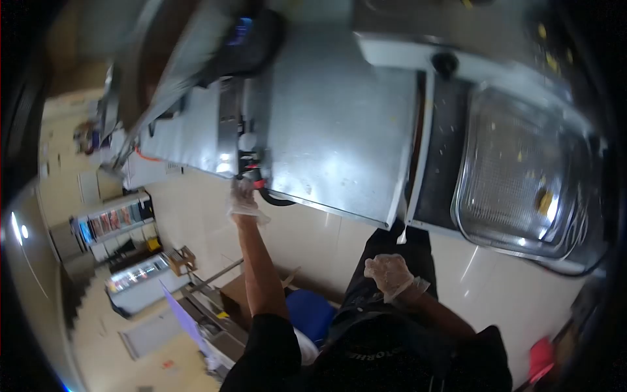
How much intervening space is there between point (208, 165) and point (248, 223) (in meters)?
0.285

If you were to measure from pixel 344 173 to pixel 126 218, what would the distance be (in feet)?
12.075

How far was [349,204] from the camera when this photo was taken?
0.400 m

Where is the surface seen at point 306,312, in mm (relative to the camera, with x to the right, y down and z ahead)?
(-16, 683, 1032)

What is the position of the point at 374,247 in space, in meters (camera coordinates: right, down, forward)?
(0.273, 0.221, 0.799)

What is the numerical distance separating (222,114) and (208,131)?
0.484 ft

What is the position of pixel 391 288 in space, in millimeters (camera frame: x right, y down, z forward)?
(159, 184, 339)

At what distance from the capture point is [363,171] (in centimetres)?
37.6

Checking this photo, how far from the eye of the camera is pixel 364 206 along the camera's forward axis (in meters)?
0.384

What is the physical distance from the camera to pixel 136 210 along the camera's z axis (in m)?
2.499

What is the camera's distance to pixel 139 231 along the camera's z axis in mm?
2505

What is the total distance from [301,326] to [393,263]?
85.6 centimetres

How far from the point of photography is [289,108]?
425 millimetres

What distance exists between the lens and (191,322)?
952 mm

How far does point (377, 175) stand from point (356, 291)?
0.385m

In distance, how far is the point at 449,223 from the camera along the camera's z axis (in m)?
0.318

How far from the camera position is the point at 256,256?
419 millimetres

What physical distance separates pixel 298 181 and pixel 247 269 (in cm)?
23.4
